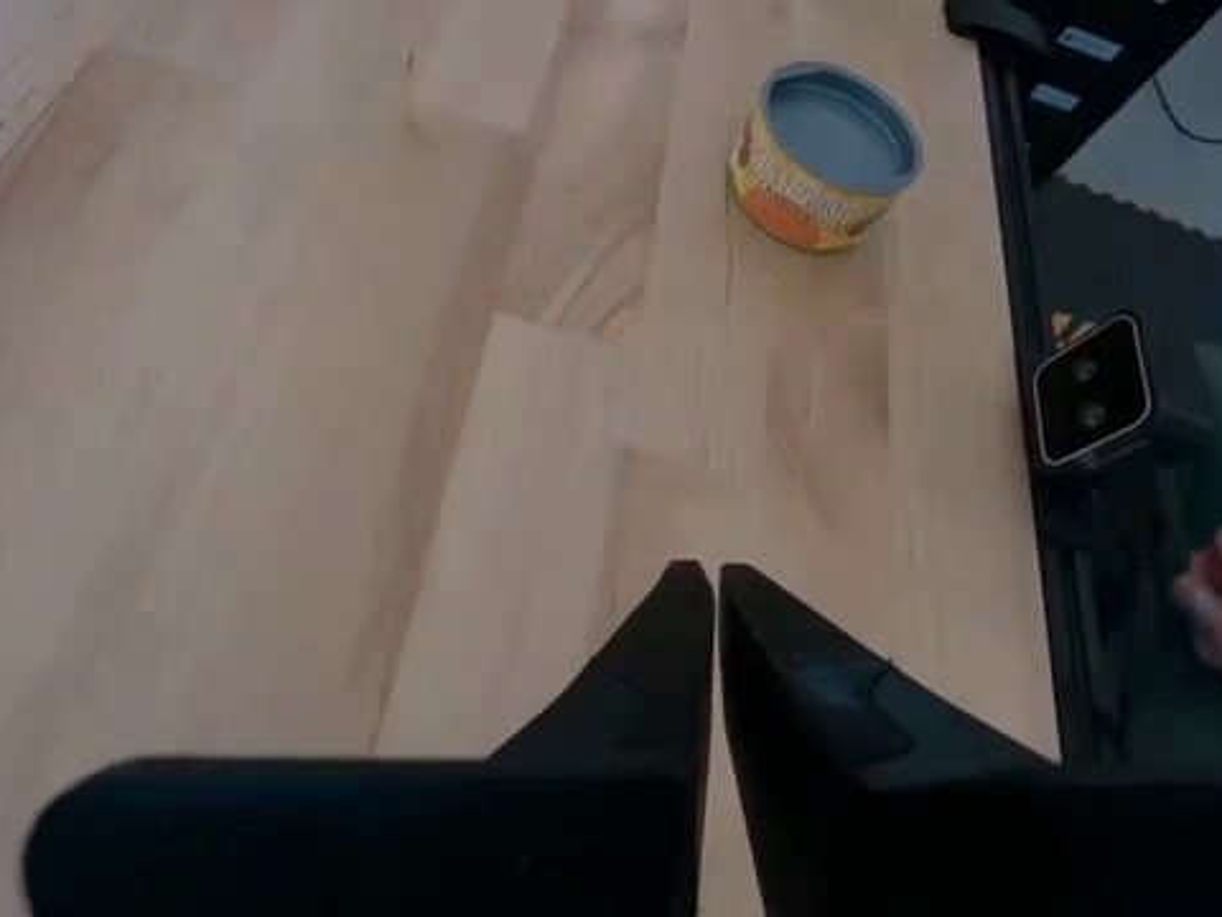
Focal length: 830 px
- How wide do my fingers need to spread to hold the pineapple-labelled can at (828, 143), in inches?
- 2.3 in
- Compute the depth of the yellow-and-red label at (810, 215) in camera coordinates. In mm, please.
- 298 mm
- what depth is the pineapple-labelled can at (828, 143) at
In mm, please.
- 301 mm
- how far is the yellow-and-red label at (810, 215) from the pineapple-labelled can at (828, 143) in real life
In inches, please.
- 1.1 in
